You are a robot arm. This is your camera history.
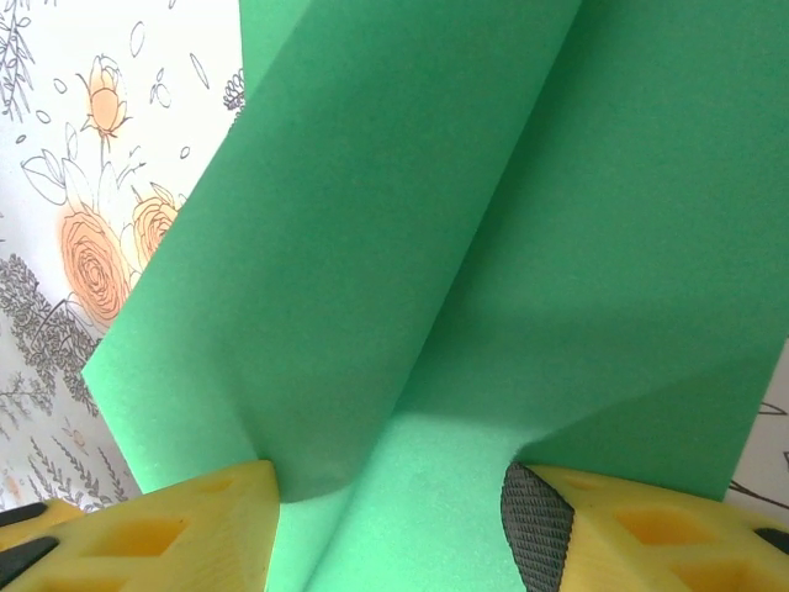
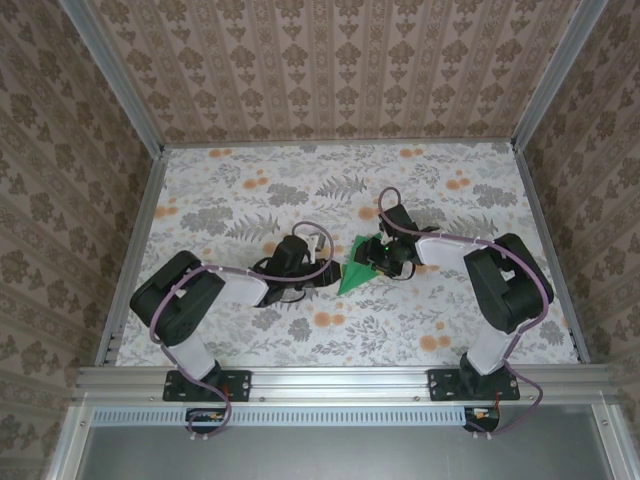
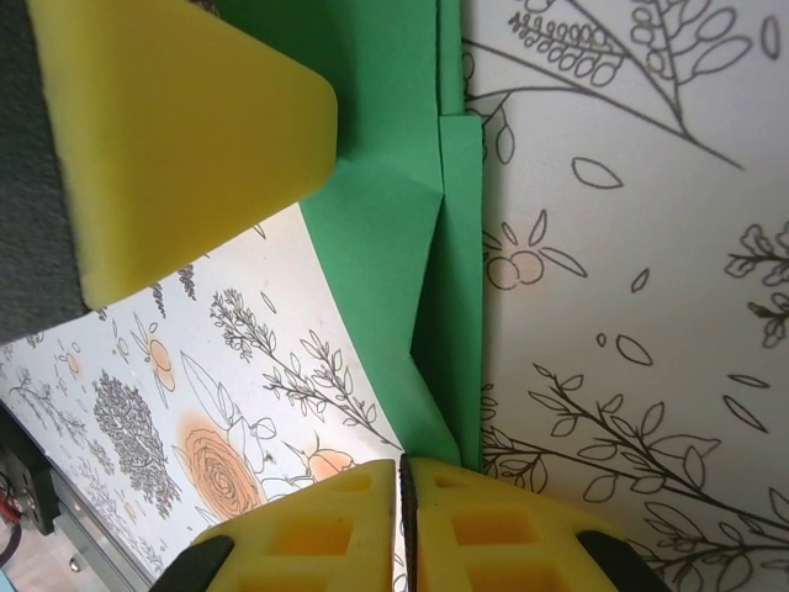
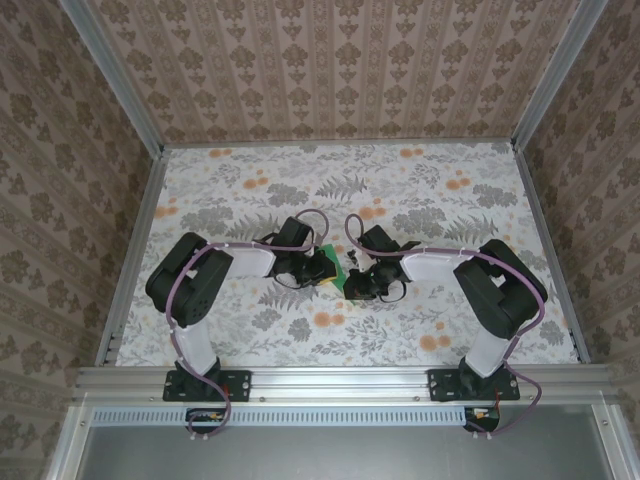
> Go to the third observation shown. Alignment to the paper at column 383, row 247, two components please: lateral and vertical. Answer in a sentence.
0.00 m left and 0.05 m up should do it.
